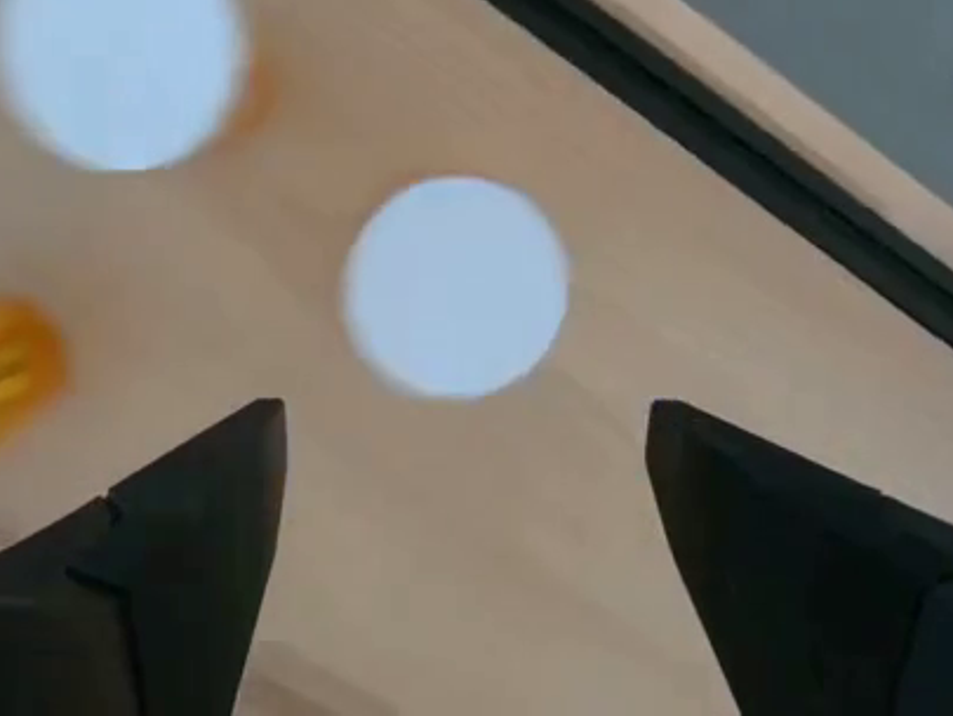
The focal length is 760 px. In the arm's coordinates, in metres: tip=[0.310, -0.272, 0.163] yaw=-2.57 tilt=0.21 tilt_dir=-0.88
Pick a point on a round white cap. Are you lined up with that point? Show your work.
Round white cap: at (452, 293)
Spot straight below the gripper: (461, 346)
Error right in the picture ~ -0.002 m
Error up in the picture ~ 0.011 m
Picture right, in the arm's axes = (cos(yaw), sin(yaw)) = (cos(-2.57), sin(-2.57)) = (-0.841, -0.541)
Picture up, in the arm's axes = (-sin(yaw), cos(yaw)) = (0.541, -0.841)
Move = error right * picture right + error up * picture up = -0.002 * (-0.841, -0.541) + 0.011 * (0.541, -0.841) = (0.008, -0.008) m
Target = tip + move = (0.310, -0.272) + (0.008, -0.008) = (0.318, -0.280) m
Distance to move = sqrt(0.008**2 + (-0.008)**2) = 0.011 m
Lined up (within 0.02 m)? 0.011 < 0.02, so yes
